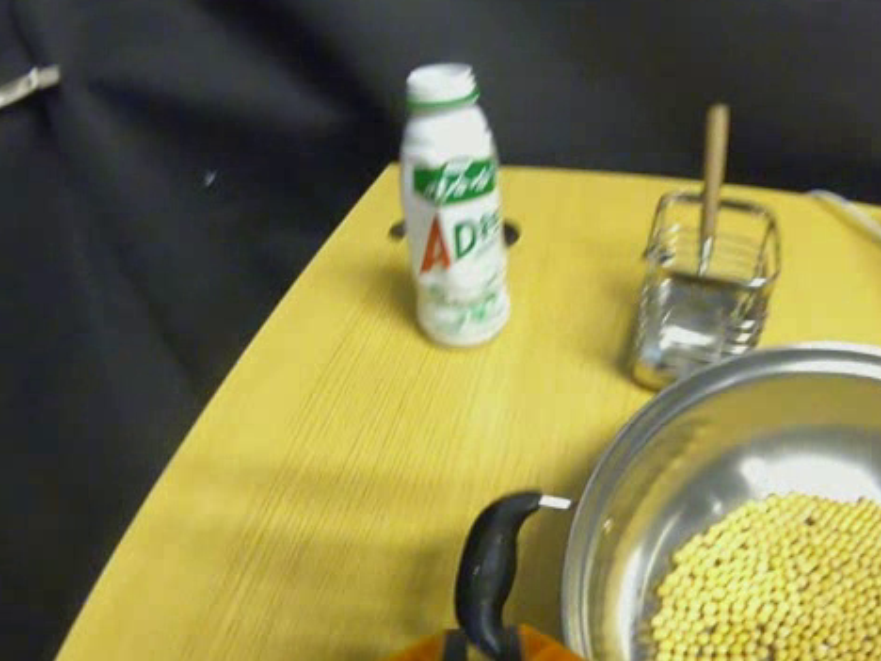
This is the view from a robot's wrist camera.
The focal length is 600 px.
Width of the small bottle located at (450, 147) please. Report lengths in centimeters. approx. 5.3 centimeters
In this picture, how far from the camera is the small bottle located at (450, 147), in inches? approx. 12.0 inches
